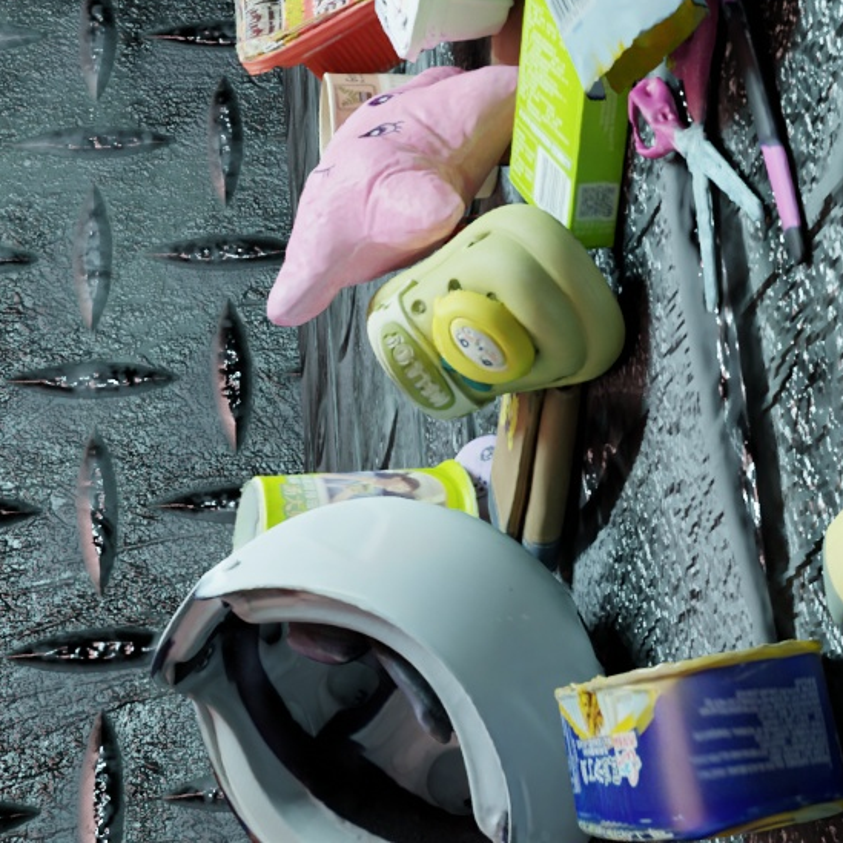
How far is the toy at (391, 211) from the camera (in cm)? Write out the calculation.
Edges: (476, 69), (296, 326)
Actual span ≈ 17.0 cm
Span in the image = √((476 - 296)² + (326 - 69)²) = 314 px
Focal length ≈ 1410 px
Depth = focal length × actual span / span in the image = 1410 × 17.0 / 314 = 76.3 cm
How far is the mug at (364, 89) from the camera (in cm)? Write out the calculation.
Edges: (318, 113), (499, 171)
Actual span ≈ 12.0 cm
Span in the image = √((499 - 318)² + (171 - 113)²) = 190 px
Depth = focal length × actual span / span in the image = 1410 × 12.0 / 190 = 89.1 cm
